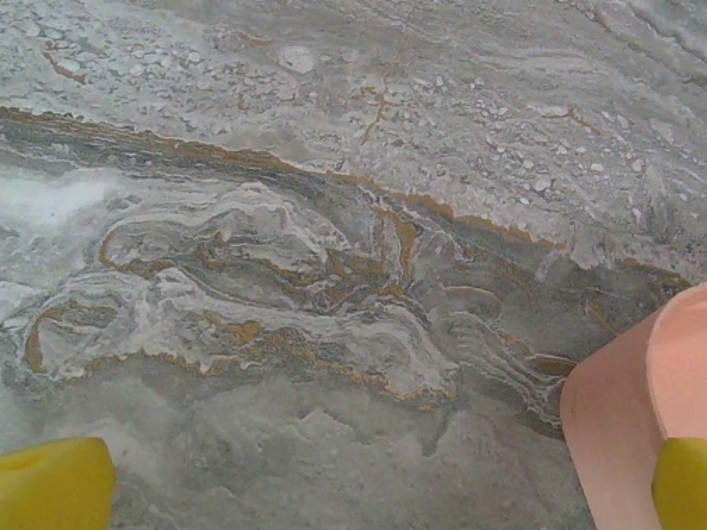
What is the depth value of the spot at pixel x=198, y=146? A rough figure will do. 15 centimeters
Give the depth of the spot at pixel x=154, y=456 relative to the camera. A rough figure will do. 12 centimeters
Which is closer: the spot at pixel x=354, y=287, the spot at pixel x=315, y=16? the spot at pixel x=354, y=287
What's the distance from my viewpoint to the spot at pixel x=345, y=204? A rough figure will do. 15 centimeters
